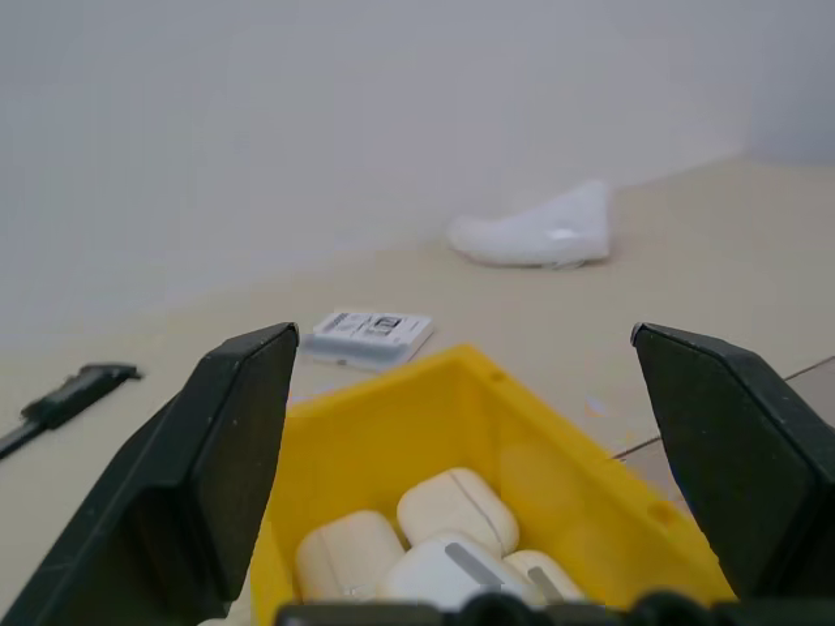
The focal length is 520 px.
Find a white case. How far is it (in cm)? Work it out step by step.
Pixel: (453, 501)
Opposite edges: (399, 501), (513, 516)
Span in the image = √((513 - 399)² + (516 - 501)²) = 115 px
Actual span ≈ 4.8 cm
Depth = focal length · actual span / span in the image = 520 · 4.8 / 115 = 21.7 cm
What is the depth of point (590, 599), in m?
0.179
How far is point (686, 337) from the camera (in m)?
0.089
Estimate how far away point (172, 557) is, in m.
0.062
